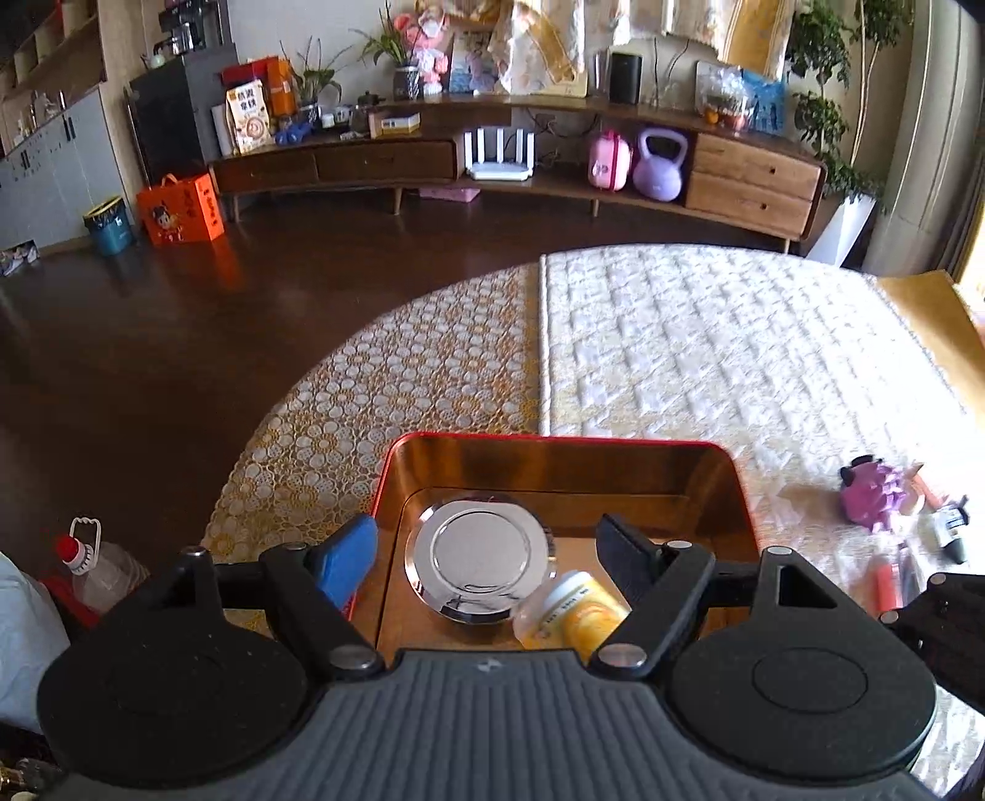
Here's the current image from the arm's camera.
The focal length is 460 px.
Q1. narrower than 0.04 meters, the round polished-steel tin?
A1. No.

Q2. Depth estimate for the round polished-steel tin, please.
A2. 0.220 meters.

